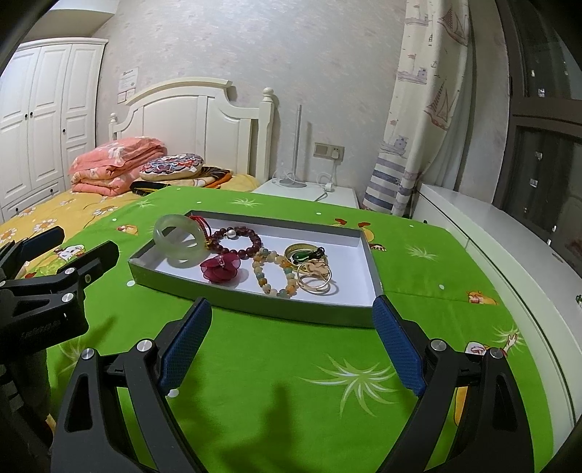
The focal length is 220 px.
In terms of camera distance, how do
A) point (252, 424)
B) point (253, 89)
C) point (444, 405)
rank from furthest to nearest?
1. point (253, 89)
2. point (252, 424)
3. point (444, 405)

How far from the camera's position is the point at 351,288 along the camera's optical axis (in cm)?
26.5

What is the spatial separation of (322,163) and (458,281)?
1124mm

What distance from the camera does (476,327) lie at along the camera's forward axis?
20.0 centimetres

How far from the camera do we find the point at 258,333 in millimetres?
199

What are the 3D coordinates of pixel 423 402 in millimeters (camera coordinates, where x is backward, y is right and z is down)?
(-44, 38, 47)

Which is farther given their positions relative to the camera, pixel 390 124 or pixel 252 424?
pixel 390 124

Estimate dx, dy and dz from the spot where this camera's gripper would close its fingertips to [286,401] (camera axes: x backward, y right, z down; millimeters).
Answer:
(-11, -6, 87)

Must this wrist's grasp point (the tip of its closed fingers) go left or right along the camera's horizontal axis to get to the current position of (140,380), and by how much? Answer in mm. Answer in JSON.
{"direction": "left", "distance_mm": 51}

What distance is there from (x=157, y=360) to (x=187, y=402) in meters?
0.11

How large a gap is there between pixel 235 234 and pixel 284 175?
108.3 centimetres

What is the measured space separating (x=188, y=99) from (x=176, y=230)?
1366 mm

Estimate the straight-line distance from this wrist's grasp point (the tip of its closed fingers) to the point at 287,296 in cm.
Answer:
11.7

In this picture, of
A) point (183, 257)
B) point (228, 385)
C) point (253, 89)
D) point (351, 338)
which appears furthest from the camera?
point (253, 89)

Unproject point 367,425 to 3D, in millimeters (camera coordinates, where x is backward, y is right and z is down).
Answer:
(-120, 57, 141)

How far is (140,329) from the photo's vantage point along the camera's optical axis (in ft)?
0.57

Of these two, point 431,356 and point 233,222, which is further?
point 233,222

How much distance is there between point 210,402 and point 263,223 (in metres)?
0.27

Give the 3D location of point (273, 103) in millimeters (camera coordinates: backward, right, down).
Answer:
(-1142, -113, -801)

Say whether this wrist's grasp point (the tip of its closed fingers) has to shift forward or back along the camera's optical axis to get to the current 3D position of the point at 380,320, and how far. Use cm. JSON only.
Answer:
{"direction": "back", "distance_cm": 2.7}

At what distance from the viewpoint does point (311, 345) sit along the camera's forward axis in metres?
0.19

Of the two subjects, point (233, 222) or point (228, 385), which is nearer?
point (228, 385)

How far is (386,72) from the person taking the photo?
945 mm

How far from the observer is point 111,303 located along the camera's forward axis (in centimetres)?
19.3

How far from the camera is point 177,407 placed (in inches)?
4.65

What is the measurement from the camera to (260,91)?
3.744 ft

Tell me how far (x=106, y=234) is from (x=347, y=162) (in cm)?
123.6
